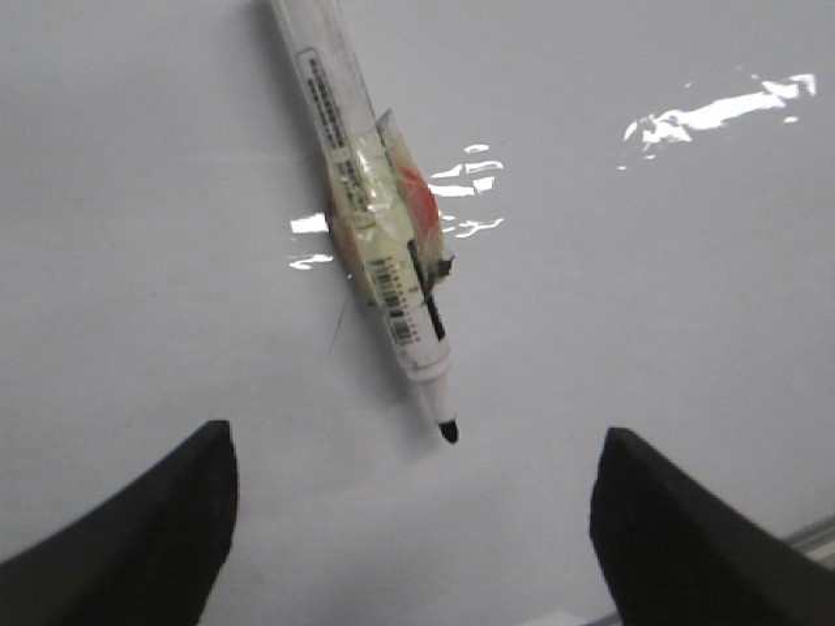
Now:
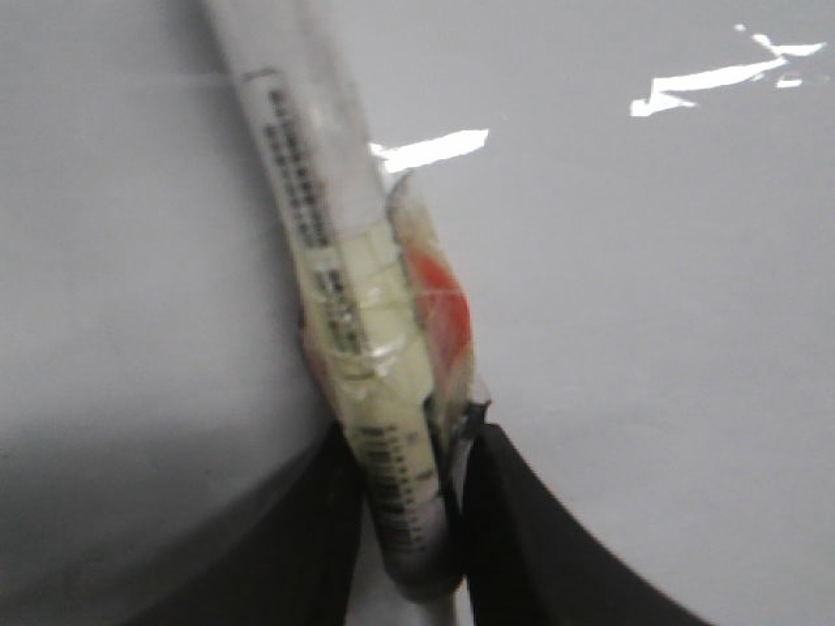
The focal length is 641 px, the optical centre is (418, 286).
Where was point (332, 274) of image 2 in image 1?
[347, 163]
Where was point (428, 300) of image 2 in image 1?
[407, 185]
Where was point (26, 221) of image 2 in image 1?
[168, 151]
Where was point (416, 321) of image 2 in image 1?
[399, 193]
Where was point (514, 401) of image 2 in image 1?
[468, 276]
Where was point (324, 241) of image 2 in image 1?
[341, 143]
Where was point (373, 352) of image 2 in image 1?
[374, 208]
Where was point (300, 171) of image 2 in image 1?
[326, 103]
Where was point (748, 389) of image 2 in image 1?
[632, 274]
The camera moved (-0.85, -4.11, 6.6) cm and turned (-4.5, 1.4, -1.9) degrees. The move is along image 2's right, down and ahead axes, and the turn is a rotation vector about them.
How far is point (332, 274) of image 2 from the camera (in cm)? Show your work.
Match in image 1: (347, 163)
Lens distortion: small
Corrected for the turn = (347, 163) rotated by (4.5, -1.4, 1.9) degrees = (335, 107)
Parallax in y = 107 - 274 = -167 px
Pixels from centre = 107 - 286 = -179 px
Depth = (focal length * move down - pixels from centre * move ahead) / parallax = (641 * (-4.11) - (-179) * 6.6) / (-167) = (-2634.51 - (-1181.4)) / (-167) = -1453.11 / (-167) = 8.7 cm
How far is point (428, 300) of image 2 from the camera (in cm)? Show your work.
Match in image 1: (407, 185)
Lens distortion: small
Corrected for the turn = (407, 185) rotated by (4.5, -1.4, 1.9) degrees = (395, 132)
Parallax in y = 132 - 300 = -168 px
Pixels from centre = 132 - 286 = -154 px
Depth = (focal length * move down - pixels from centre * move ahead) / parallax = (641 * (-4.11) - (-154) * 6.6) / (-168) = (-2634.51 - (-1016.4)) / (-168) = -1618.11 / (-168) = 9.6 cm
